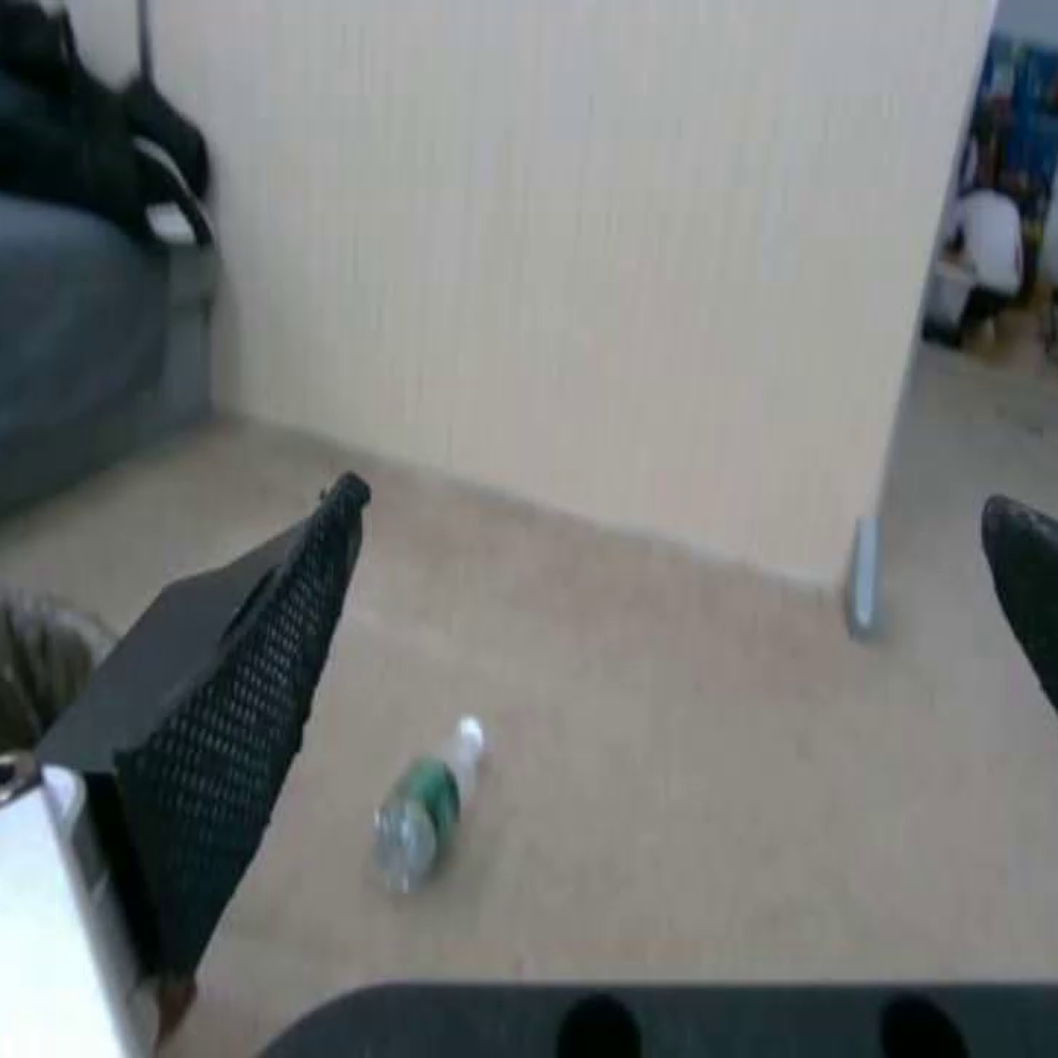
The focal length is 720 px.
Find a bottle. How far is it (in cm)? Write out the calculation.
Location: (416, 820)
Endpoints: (383, 875), (480, 723)
Size in pixels = sqrt((480 - 383)^2 + (875 - 723)^2) = 180 px
Actual size ≈ 15.9 cm
Distance = focal length * actual size / size in pixels = 720 * 15.9 / 180 = 63.6 cm
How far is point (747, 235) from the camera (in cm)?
113.0
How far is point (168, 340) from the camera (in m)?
1.141
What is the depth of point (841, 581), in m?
1.249
